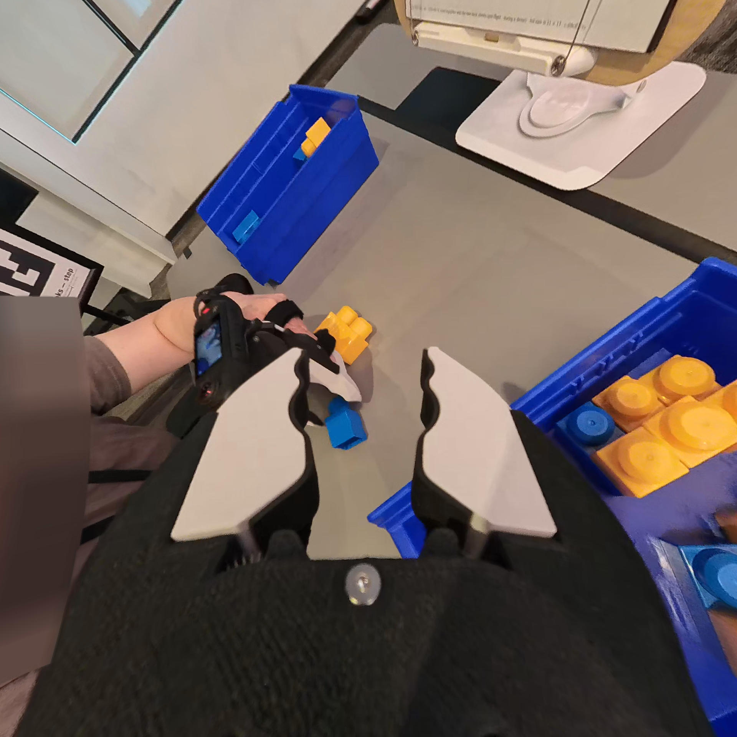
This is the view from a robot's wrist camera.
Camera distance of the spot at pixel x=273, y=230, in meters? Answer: 0.473 m.
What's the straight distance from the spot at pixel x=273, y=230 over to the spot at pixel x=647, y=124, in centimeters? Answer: 46.5 cm.
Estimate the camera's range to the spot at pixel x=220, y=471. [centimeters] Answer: 7.4 cm.
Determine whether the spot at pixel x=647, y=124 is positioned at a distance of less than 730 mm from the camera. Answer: Yes.
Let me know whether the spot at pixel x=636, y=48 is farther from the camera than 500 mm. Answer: No.
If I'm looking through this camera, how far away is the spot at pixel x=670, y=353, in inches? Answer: 10.1 in.
